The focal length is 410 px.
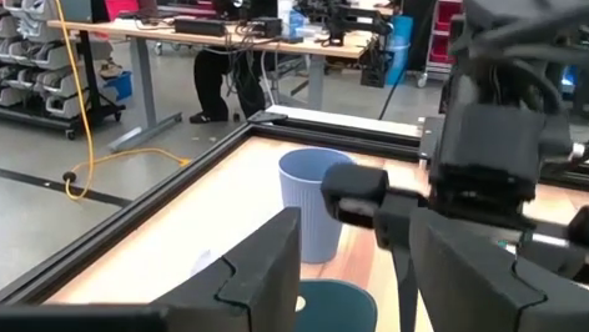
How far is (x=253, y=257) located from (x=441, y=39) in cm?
472.1

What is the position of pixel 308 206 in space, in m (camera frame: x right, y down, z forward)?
(0.015, 0.039, 0.395)

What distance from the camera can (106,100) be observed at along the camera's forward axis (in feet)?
10.112

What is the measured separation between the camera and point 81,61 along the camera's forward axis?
111.87 inches

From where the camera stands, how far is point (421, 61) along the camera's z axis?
4410mm

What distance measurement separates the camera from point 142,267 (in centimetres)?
42.7

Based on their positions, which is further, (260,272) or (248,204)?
(248,204)

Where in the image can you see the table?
(201, 257)

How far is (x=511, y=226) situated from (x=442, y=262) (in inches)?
6.02

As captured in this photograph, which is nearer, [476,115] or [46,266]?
[476,115]

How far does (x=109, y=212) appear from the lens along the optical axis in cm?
206.3

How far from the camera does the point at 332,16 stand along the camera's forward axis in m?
2.037

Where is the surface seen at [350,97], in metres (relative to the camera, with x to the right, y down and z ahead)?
(0.503, -0.612, 3.598)

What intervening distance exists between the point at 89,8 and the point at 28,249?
1.351 m

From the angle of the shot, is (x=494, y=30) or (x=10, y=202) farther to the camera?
(x=10, y=202)

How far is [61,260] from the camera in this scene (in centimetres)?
41.1

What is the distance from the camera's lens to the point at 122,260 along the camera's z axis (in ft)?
1.433

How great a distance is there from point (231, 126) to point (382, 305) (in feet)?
9.147
